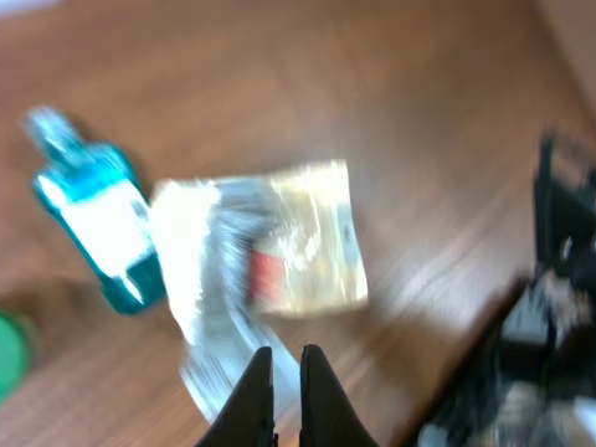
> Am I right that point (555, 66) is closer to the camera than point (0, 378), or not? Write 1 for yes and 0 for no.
0
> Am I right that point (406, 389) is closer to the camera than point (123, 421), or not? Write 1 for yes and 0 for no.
0
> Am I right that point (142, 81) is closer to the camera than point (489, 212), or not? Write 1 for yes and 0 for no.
1
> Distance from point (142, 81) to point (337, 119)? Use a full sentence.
The real-world distance between point (337, 119) and point (142, 81) is approximately 22.5 cm.
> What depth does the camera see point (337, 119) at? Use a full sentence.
Looking through the camera, point (337, 119) is about 49.2 cm away.
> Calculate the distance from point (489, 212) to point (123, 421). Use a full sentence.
The real-world distance between point (489, 212) and point (123, 421) is approximately 53.6 cm.
